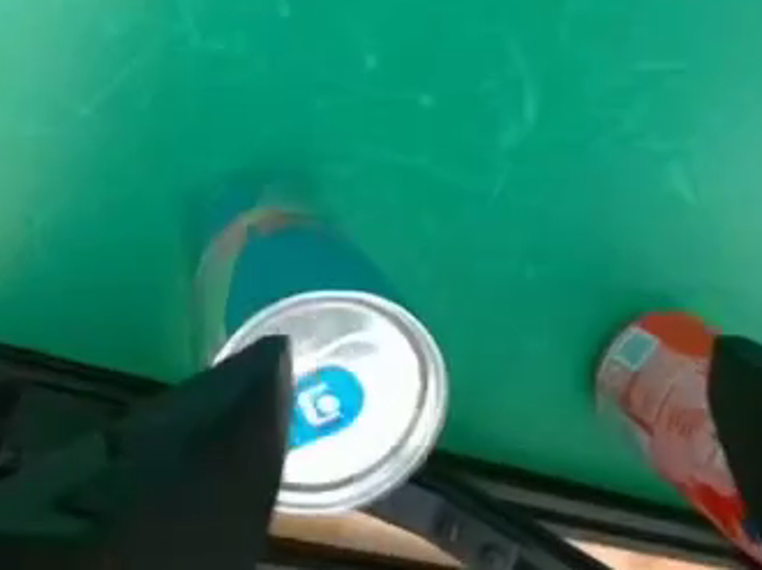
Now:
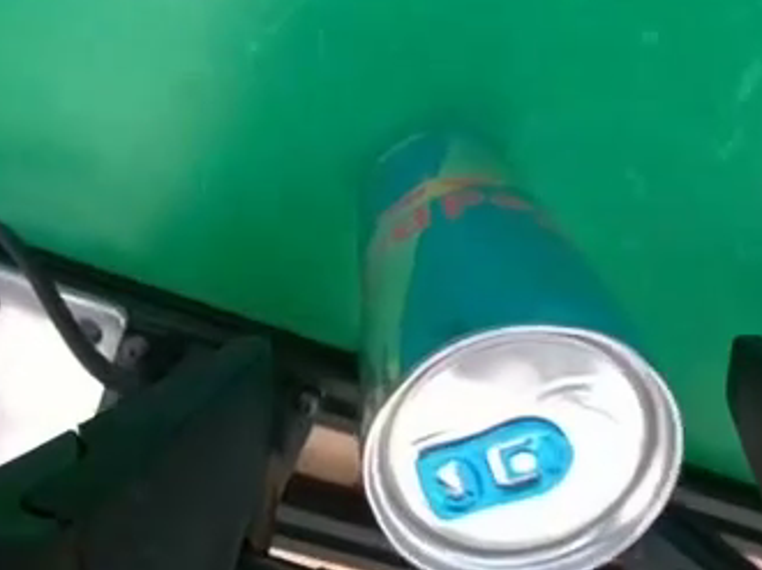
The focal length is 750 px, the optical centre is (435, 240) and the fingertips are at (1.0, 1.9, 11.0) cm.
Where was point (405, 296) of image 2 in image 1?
[227, 297]
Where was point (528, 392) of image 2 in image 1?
[325, 347]
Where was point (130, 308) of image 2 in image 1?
out of view
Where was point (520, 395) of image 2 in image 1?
[320, 350]
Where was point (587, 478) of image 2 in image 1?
[377, 413]
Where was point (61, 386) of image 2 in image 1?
out of view
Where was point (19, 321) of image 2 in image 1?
out of view
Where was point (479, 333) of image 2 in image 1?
[283, 300]
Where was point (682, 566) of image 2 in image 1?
[490, 538]
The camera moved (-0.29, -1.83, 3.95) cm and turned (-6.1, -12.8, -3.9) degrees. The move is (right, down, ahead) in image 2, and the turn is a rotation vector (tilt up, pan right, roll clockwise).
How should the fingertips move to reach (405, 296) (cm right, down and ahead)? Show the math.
Match in image 1: (227, 297)
Lens distortion: small
Corrected for the turn = (227, 297) rotated by (6.1, 12.8, 3.9) degrees = (399, 208)
Shift in y = 208 − 296 = -88 px
Pixels from centre = 208 − 240 = -32 px
Depth = (focal length × move down − pixels from centre × move ahead) ÷ shift = (750 × (-1.83) − (-32) × 3.95) ÷ (-88) = (-1372.5 − (-126.4)) ÷ (-88) = -1246.1 ÷ (-88) = 14.2 cm
Right of the camera = (x − centre x) × depth ÷ focal length = (405 − 435) × 14.2 ÷ 750 = -0.6 cm
Down from the camera = (y − centre y) × depth ÷ focal length = (296 − 240) × 14.2 ÷ 750 = 1.1 cm
Offset = (right, down, depth) − fingertips = (-0.6, 1.1, 14.2) − (1.0, 1.9, 11.0) = (-1.6, -0.8, 3.2) cm
Between the fingers? no
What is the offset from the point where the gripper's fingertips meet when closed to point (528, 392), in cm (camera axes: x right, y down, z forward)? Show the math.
Match in image 1: (325, 347)
Lens distortion: small
Corrected for the turn = (325, 347) rotated by (6.1, 12.8, 3.9) degrees = (490, 264)
Shift in y = 264 − 392 = -128 px
Pixels from centre = 264 − 240 = 24 px
Depth = (focal length × move down − pixels from centre × move ahead) ÷ shift = (750 × (-1.83) − 24 × 3.95) ÷ (-128) = (-1372.5 − 94.8) ÷ (-128) = -1467.3 ÷ (-128) = 11.5 cm
Right of the camera = (x − centre x) × depth ÷ focal length = (528 − 435) × 11.5 ÷ 750 = 1.4 cm
Down from the camera = (y − centre y) × depth ÷ focal length = (392 − 240) × 11.5 ÷ 750 = 2.3 cm
Offset = (right, down, depth) − fingertips = (1.4, 2.3, 11.5) − (1.0, 1.9, 11.0) = (0.4, 0.4, 0.5) cm
Between the fingers? yes
